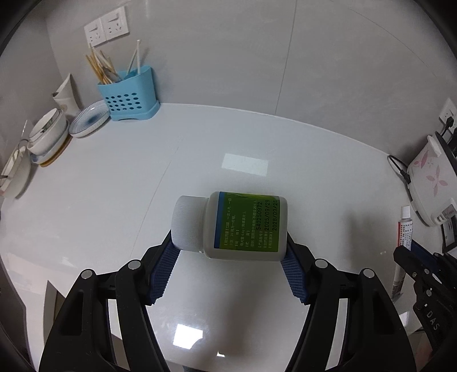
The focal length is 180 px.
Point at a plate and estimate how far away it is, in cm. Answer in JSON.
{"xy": [92, 116], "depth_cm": 43.2}
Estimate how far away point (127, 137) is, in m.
0.38
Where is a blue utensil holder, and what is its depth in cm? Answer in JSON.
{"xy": [130, 98], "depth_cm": 35.9}
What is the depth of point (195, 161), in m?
0.34
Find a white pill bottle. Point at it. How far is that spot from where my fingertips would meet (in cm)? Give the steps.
Where the fingertips would meet: pixel (226, 234), depth ~ 13.1 cm
White pill bottle: pixel (224, 225), depth ~ 9.6 cm
Forward = object depth - fingertip depth = 9.6 - 13.1 = -3.5 cm
Right of the fingertips ~ -0.1 cm
Down from the fingertips ~ -1.4 cm
Total distance = sqrt(forward**2 + right**2 + down**2) = sqrt((-3.5)**2 + (-0.1)**2 + (-1.4)**2) = 3.8 cm
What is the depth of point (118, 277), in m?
0.06
